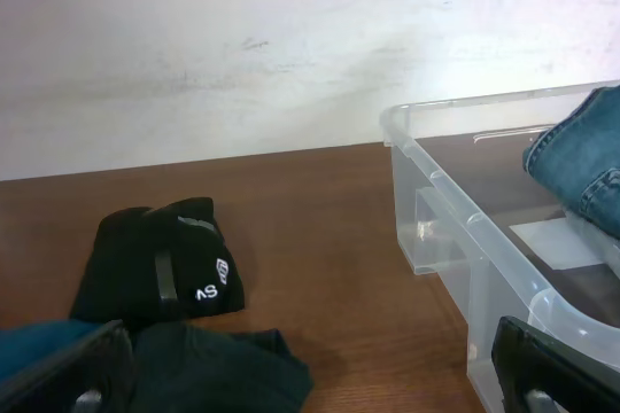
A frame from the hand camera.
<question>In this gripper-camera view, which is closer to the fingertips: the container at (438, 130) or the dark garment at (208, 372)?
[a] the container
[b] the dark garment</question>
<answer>b</answer>
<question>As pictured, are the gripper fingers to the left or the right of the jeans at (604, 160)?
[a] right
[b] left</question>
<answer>b</answer>
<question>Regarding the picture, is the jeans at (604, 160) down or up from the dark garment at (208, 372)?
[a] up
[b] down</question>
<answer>a</answer>
